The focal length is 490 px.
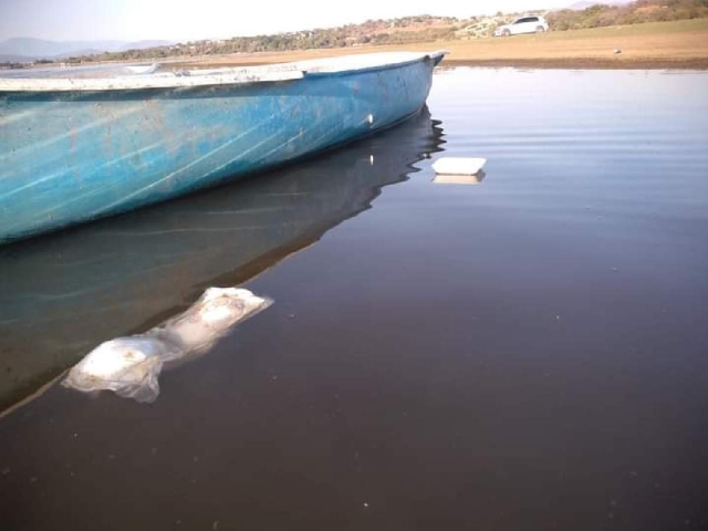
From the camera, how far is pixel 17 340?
291 cm

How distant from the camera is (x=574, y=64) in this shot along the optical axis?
52.9 feet

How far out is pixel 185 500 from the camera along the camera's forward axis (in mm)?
1726

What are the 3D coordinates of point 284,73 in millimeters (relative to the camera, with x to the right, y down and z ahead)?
(-732, -2031, 5227)

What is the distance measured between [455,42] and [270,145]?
31.0m

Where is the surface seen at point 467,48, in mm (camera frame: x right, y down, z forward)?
(6031, -11562, 26266)

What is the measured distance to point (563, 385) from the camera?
2.17 m

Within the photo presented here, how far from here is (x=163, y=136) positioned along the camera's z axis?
4516mm

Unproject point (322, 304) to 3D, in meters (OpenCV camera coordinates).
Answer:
(-0.19, 0.24, 2.98)

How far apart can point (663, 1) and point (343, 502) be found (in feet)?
146

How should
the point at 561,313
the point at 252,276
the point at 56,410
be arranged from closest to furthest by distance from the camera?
1. the point at 56,410
2. the point at 561,313
3. the point at 252,276

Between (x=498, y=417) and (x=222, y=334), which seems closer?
(x=498, y=417)

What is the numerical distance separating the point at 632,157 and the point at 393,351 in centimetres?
449

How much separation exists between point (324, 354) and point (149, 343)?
944 millimetres

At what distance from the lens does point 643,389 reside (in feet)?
6.90

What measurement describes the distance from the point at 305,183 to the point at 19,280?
9.75 feet

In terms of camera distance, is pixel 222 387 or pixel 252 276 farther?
pixel 252 276

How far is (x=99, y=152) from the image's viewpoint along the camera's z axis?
420 cm

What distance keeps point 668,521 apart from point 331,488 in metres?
1.09

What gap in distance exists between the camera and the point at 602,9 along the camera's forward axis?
4022cm

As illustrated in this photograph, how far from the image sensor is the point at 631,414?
1986 millimetres

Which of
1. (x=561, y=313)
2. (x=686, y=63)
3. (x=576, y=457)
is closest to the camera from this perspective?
(x=576, y=457)

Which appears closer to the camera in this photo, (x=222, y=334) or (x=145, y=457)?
(x=145, y=457)
